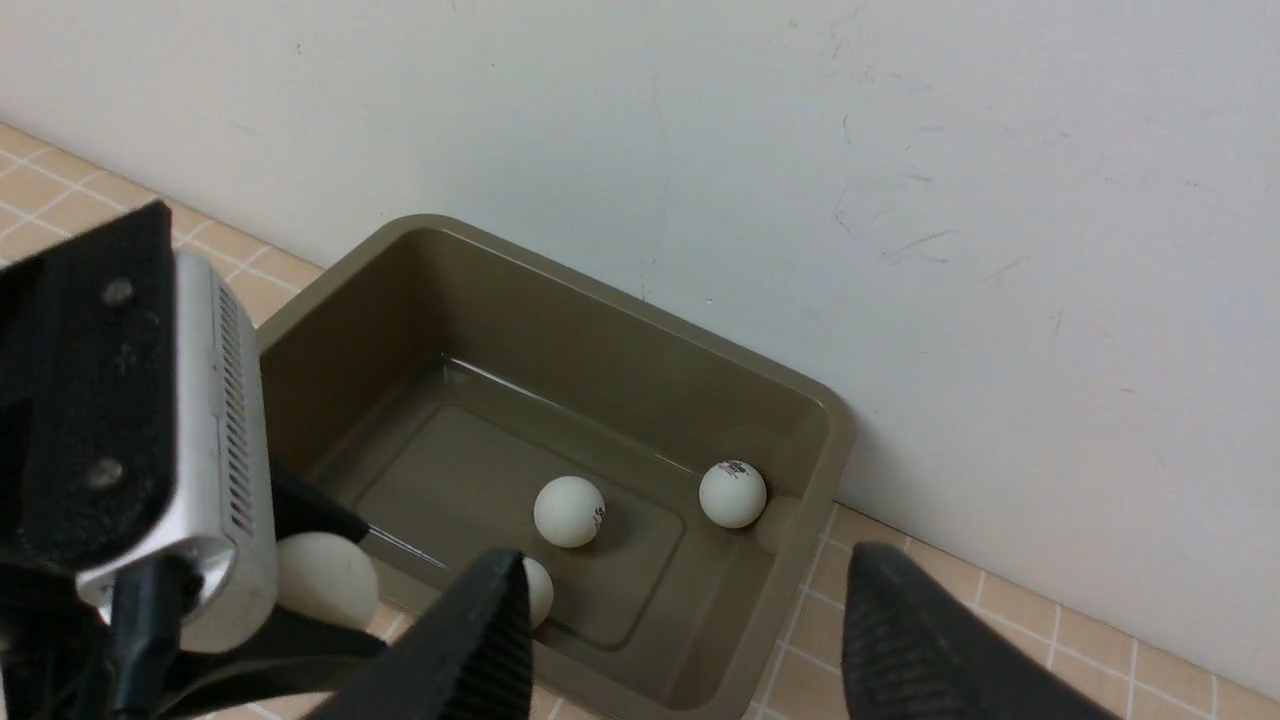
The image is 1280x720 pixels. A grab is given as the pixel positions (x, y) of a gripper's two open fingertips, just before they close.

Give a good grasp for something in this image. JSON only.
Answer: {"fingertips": [[517, 516], [617, 534]]}

